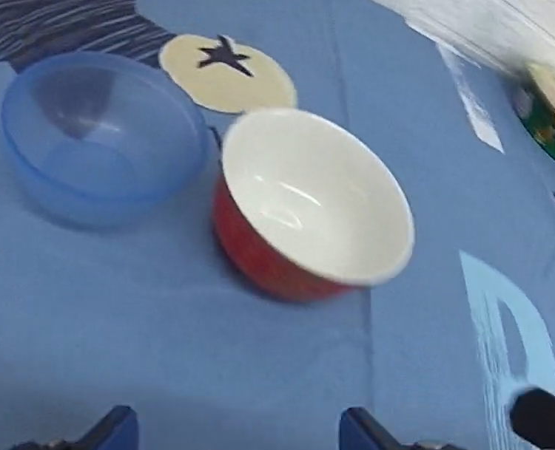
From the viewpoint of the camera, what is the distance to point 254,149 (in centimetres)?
29.1

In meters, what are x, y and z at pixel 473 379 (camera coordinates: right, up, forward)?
(0.124, -0.094, 0.322)

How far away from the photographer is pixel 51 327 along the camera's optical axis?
22.2cm

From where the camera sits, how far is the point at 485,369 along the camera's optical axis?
0.33m

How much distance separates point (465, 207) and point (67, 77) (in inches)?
12.45

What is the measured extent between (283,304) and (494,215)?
252 mm

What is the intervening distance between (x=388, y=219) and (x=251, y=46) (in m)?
0.21

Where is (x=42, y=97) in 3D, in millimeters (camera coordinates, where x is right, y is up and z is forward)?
(-116, 67, 256)

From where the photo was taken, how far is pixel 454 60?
633mm

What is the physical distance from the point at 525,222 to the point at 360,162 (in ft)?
0.81

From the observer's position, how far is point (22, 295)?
0.22 metres

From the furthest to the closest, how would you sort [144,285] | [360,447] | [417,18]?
[417,18]
[144,285]
[360,447]

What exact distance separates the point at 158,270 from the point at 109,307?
3.3cm

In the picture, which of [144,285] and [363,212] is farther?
[363,212]

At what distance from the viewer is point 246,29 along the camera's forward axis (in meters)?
0.45

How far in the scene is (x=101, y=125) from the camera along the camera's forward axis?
0.30 meters

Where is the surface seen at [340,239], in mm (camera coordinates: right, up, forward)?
(35, -8, 312)

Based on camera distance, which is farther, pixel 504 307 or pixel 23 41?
pixel 504 307

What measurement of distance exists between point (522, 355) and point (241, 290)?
0.716 ft

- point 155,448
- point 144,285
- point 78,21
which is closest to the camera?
point 155,448

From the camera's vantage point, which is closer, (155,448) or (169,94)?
(155,448)

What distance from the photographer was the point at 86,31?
1.158 ft

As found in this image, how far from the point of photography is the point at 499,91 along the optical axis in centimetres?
64.8
